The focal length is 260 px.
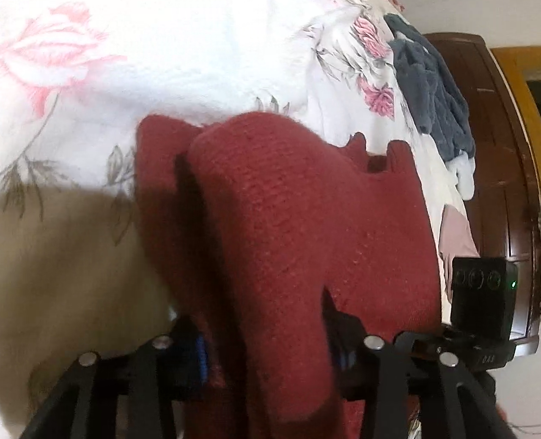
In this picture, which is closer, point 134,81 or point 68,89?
point 68,89

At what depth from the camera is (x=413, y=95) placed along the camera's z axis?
1.780 feet

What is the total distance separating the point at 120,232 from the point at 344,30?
44.5 cm

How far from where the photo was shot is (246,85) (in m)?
0.162

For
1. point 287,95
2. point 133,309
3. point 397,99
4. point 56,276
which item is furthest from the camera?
point 397,99

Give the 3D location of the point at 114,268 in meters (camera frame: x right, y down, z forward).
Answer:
(-0.066, 0.020, 0.094)

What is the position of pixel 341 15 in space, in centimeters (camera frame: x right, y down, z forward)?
(12.8, -36.9, 34.8)

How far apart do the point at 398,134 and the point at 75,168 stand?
1.414 feet

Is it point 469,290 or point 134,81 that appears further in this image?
point 469,290

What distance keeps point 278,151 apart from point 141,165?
6.1 centimetres

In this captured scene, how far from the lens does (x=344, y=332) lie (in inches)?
3.29

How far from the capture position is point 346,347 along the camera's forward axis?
75mm

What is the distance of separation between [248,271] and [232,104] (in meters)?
0.111

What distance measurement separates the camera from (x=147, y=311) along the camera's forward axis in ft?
0.333

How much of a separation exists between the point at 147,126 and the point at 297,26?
238mm

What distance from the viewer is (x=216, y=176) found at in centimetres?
8.6

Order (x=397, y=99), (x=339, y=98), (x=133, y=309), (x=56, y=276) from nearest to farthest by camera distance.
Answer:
1. (x=56, y=276)
2. (x=133, y=309)
3. (x=339, y=98)
4. (x=397, y=99)

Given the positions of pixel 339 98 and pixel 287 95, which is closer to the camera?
pixel 287 95

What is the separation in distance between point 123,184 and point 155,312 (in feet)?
0.195

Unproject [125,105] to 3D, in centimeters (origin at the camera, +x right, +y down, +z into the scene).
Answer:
(-7.0, -5.7, 10.4)

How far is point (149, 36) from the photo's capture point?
11.4cm

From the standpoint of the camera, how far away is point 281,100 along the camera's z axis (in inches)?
7.34

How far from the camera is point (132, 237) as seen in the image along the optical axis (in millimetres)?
102
